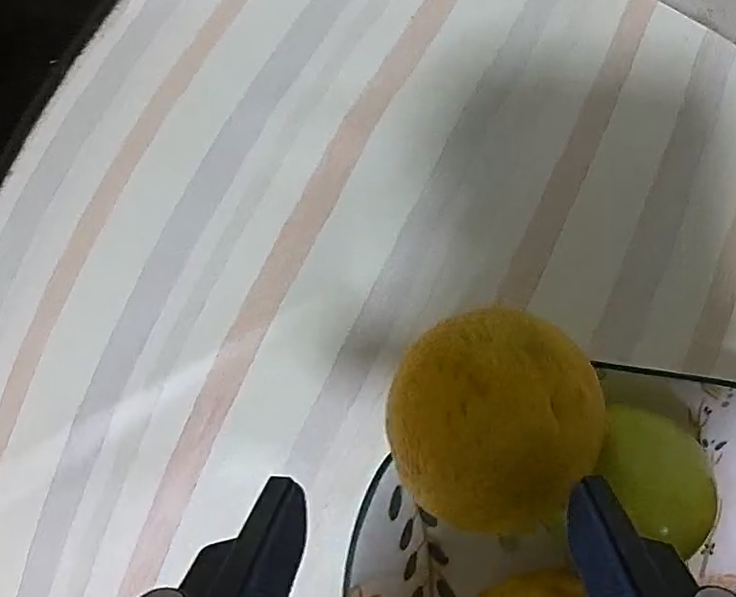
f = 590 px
**Is it more than 60mm from the camera to the yellow-green citrus @ (495,417)? Return JSON.**
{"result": true}

**Does the surface at (587,442) sit beyond the 60mm mark from the camera? Return JSON.**
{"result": true}

**The surface at (599,120) is how far from the camera (millimeters)? Return JSON.**
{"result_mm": 218}

**How far away does the surface at (575,405) sit from the point where this was shot (millimeters)? Return JSON.**
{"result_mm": 126}

**Range to the surface at (68,122) (millimeters)? Return JSON.**
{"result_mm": 231}

